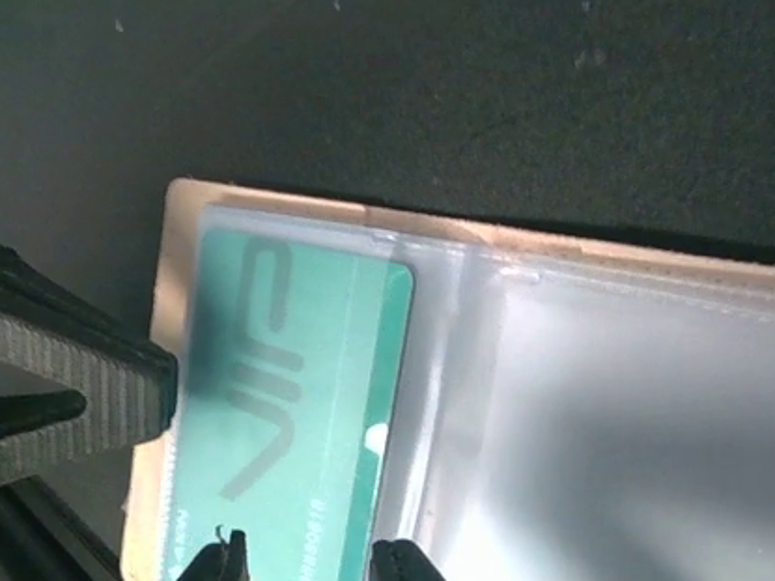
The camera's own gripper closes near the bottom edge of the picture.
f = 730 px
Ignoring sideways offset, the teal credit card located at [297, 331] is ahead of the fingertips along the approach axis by 56 millimetres.
